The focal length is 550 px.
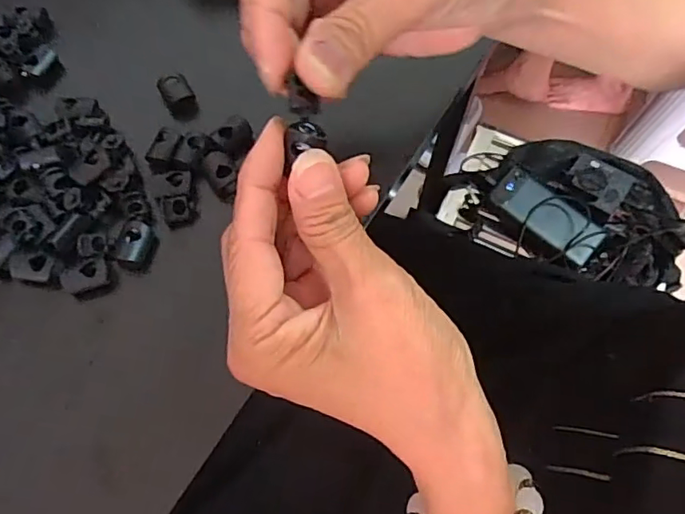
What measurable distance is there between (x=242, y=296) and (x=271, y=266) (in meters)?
0.014

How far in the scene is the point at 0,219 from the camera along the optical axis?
253mm

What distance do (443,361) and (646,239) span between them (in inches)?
22.97

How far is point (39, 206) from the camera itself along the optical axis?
0.842 feet

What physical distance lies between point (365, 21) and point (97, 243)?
157 mm

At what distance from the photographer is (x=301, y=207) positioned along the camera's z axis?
19.3cm

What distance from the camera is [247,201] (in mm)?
190

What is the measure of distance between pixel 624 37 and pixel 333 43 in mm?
179

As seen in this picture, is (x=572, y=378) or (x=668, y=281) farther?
(x=668, y=281)

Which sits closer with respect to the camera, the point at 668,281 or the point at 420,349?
the point at 420,349

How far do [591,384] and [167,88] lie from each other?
296mm

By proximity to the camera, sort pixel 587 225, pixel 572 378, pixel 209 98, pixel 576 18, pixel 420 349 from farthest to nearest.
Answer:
pixel 587 225
pixel 209 98
pixel 572 378
pixel 576 18
pixel 420 349

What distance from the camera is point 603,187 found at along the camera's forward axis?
0.707m

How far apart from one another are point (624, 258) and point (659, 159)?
50.3cm

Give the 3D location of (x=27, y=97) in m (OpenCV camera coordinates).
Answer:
(-0.172, -0.087, 0.299)

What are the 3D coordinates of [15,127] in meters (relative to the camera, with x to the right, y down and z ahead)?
(-0.165, -0.066, 0.277)

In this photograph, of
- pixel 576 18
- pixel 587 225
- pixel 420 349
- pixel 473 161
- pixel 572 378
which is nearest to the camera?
pixel 420 349

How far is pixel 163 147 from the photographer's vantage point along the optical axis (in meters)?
0.276

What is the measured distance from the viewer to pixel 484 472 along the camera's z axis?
19.0cm

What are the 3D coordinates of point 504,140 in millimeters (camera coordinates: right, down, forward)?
(237, -172, 806)

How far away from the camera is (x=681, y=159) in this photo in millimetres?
1029

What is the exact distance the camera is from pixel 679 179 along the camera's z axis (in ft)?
3.497

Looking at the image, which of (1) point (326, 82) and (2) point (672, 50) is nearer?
(1) point (326, 82)
